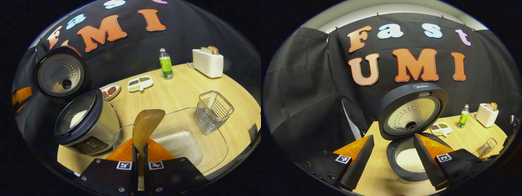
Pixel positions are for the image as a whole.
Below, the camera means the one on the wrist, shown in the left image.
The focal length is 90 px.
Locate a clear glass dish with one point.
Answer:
(217,130)

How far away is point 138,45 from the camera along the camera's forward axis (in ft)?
1.79

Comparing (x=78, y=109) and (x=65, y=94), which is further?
(x=78, y=109)

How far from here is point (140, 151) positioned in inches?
3.62

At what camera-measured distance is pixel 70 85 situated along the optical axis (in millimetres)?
274

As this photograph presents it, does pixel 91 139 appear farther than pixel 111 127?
No

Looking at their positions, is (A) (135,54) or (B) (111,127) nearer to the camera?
(B) (111,127)

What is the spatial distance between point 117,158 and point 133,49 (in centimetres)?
70.3

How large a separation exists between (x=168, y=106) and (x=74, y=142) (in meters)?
0.34

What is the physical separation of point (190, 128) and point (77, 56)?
1.381ft

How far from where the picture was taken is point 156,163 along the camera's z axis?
0.185ft

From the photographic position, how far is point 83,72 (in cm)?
25.7

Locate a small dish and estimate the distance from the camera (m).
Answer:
(110, 90), 0.596 m

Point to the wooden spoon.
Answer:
[146, 125]

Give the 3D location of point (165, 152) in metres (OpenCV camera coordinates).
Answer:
(0.041, 0.075, 0.081)

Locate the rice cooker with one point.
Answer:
(88, 122)

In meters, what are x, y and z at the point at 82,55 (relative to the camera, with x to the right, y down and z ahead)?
(-0.418, -0.406, 0.579)

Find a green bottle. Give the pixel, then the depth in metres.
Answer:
[166,65], 0.403 metres

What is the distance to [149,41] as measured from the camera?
515 mm

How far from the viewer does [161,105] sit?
0.34 meters

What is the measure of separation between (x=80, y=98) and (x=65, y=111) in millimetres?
96

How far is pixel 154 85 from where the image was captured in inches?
18.92

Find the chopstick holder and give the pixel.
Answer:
(214, 111)
